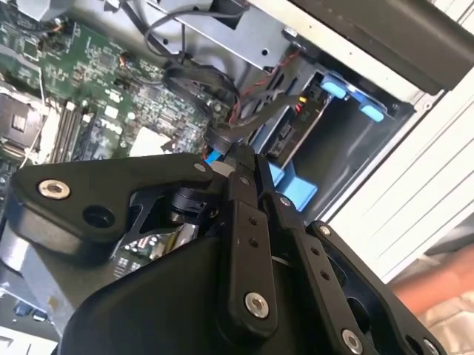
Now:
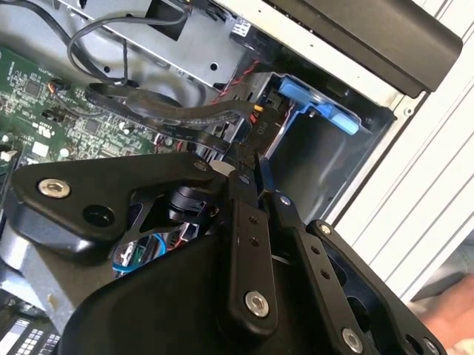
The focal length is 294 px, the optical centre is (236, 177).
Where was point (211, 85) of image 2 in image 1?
[261, 68]
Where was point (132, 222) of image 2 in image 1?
on the gripper
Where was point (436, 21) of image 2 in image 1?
[462, 30]
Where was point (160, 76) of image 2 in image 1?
[211, 48]
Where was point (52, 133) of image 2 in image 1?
[121, 98]
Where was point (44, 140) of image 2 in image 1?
[114, 104]
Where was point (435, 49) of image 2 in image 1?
[456, 55]
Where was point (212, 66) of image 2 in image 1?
[264, 51]
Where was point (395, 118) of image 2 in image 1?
[415, 111]
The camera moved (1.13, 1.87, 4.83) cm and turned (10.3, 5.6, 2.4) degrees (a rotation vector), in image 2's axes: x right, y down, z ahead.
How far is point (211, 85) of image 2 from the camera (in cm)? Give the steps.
Match in image 1: (261, 68)
Lens distortion: small
Without the rotation = (261, 68) rotated by (-10.3, -5.6, -2.4) degrees = (228, 125)
Disparity in y = 125 - 85 = 40 px
Pixels from centre = 125 - 177 = -52 px
Depth = (focal length * move down - pixels from centre * move ahead) / disparity = (294 * 1.87 - (-52) * 4.83) / 40 = (549.78 - (-251.16)) / 40 = 800.94 / 40 = 20.0 cm
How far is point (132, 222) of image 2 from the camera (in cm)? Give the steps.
Match in image 1: it moves with the camera, so can't triangulate
Estimated depth ≈ 9.3 cm
